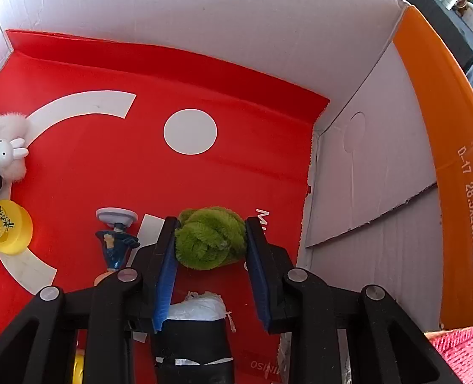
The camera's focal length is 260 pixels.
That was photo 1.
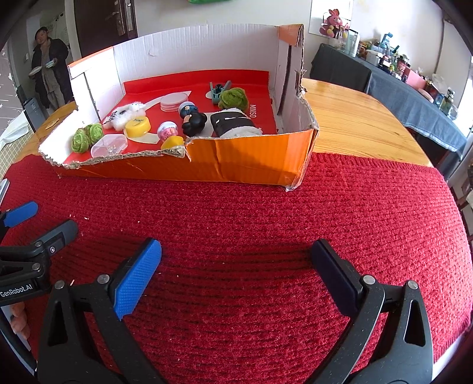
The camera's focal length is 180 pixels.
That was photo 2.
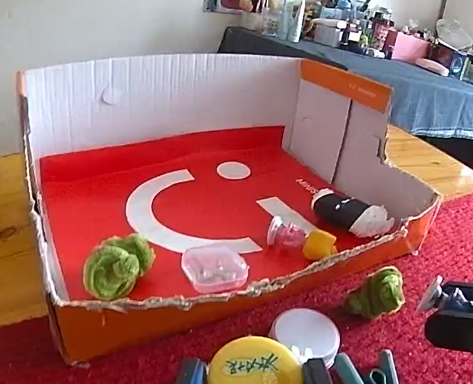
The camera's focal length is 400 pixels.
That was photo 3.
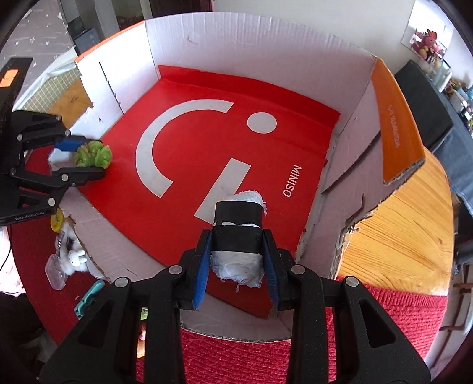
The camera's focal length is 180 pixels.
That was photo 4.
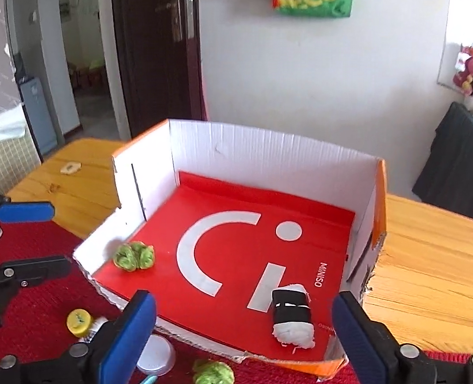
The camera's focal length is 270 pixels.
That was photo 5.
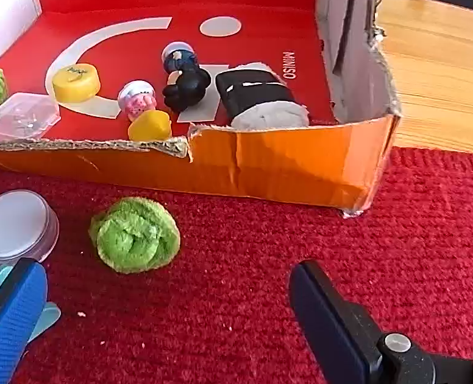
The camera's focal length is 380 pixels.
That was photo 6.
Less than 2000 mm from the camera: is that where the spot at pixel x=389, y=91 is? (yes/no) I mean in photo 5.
yes
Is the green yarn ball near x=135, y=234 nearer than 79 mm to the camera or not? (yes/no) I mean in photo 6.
no
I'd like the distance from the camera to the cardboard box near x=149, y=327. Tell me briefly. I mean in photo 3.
Estimated at 181 mm.
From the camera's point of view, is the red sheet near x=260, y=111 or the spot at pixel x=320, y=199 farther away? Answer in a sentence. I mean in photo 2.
The red sheet near x=260, y=111 is the more distant one.
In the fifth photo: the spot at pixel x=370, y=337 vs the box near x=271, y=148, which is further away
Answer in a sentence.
My answer is the box near x=271, y=148.
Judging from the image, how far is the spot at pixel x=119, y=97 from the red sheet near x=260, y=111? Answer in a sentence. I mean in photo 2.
It comes to 254 mm.
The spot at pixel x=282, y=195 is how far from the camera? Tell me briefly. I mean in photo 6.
Roughly 159 mm.
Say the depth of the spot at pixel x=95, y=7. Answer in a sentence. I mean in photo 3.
I'd estimate 1172 mm.
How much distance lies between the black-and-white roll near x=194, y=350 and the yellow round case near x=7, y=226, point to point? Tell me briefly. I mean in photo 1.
About 108 mm, straight-line.
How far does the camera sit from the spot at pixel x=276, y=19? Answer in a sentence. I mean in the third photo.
That's 1289 mm.
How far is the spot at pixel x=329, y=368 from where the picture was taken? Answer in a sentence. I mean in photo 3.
It's about 195 mm away.
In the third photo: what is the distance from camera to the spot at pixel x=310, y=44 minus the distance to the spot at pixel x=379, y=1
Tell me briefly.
Something like -380 mm.
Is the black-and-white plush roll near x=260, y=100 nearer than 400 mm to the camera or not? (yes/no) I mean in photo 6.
yes
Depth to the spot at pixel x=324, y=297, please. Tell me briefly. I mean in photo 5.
Depth: 252 mm.
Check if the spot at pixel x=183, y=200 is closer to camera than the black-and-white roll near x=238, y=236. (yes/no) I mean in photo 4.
no
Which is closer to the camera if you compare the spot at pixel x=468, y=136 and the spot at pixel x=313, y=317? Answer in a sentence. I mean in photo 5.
The closer one is the spot at pixel x=313, y=317.
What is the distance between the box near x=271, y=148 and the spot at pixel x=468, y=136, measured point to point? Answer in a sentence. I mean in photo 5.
They're about 906 mm apart.
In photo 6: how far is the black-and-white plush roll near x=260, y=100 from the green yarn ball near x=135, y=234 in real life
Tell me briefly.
84 mm
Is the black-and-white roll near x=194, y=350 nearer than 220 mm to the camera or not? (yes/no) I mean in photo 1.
yes
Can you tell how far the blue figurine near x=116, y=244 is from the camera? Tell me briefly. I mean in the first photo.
Estimated at 106 mm.
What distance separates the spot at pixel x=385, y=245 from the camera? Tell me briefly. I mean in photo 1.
About 87 mm from the camera.
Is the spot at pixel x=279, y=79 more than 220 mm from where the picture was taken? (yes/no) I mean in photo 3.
yes
